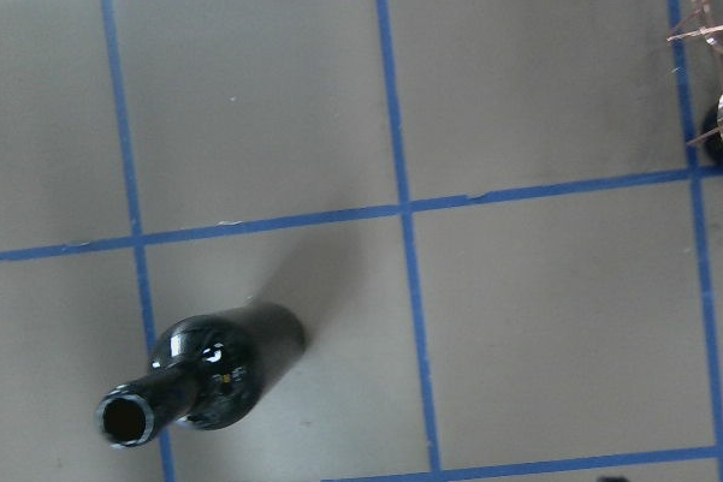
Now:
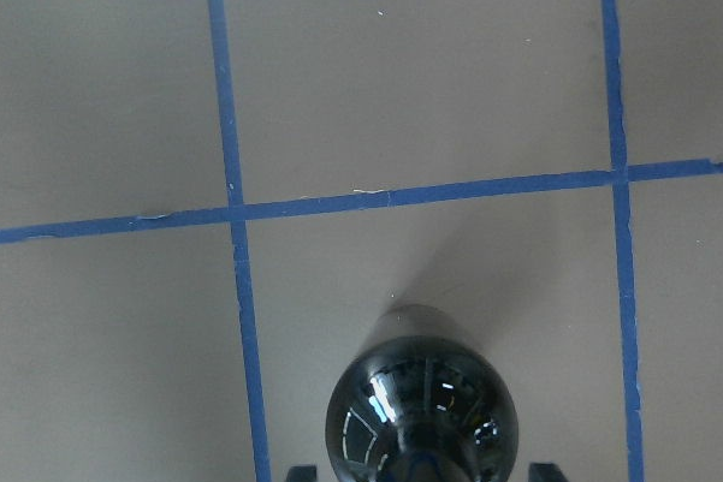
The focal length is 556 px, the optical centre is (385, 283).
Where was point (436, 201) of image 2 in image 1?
[278, 229]
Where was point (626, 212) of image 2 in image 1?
[410, 233]
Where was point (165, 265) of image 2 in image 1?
[87, 279]
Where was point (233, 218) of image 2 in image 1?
[136, 244]
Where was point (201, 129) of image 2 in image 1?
[111, 181]
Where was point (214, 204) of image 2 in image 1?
[121, 235]
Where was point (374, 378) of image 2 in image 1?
[177, 340]
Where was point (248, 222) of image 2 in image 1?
[146, 247]
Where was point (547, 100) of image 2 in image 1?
[352, 156]
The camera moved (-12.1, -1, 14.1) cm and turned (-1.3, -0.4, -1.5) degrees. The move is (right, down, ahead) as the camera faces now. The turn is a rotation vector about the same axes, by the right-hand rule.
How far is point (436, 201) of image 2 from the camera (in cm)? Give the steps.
Match in image 1: (278, 229)
Lens distortion: small
Without the rotation = (278, 229) rotated by (1.3, 0.4, 1.5) degrees = (283, 214)
Disparity in x = 283 - 436 = -153 px
Pixels from centre = 283 - 385 = -102 px
Depth = (focal length × move right - pixels from centre × move ahead) / disparity = (556 × (-12.1) - (-102) × 14.1) / (-153) = (-6727.6 - (-1438.2)) / (-153) = -5289.4 / (-153) = 34.6 cm
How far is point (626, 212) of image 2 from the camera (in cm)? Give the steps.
Match in image 1: (410, 233)
Lens distortion: small
Without the rotation = (410, 233) rotated by (1.3, 0.4, 1.5) degrees = (415, 221)
Disparity in x = 415 - 626 = -211 px
Pixels from centre = 415 - 385 = 30 px
Depth = (focal length × move right - pixels from centre × move ahead) / disparity = (556 × (-12.1) - 30 × 14.1) / (-211) = (-6727.6 - 423) / (-211) = -7150.6 / (-211) = 33.9 cm
